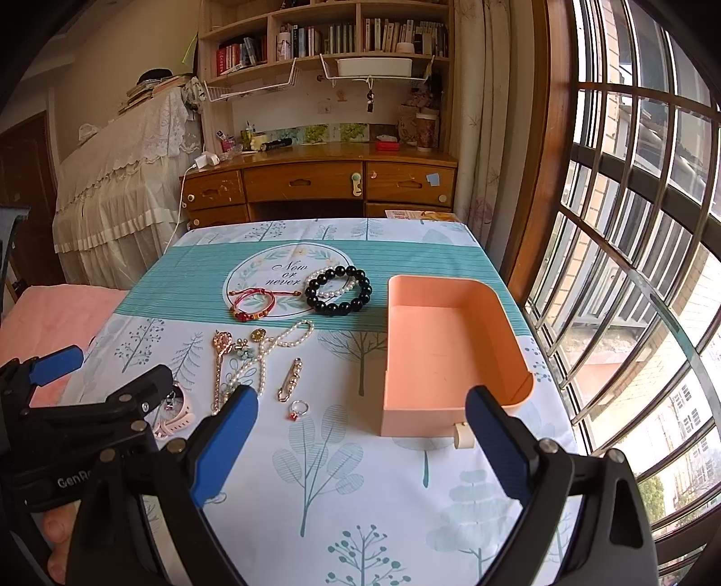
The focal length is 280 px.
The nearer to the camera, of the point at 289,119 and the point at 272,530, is the point at 272,530.
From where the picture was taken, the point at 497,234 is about 35.4 in away.
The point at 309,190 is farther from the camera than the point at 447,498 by 31.9 in.
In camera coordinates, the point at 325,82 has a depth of 42.3 in.
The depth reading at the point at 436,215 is 33.4 in.
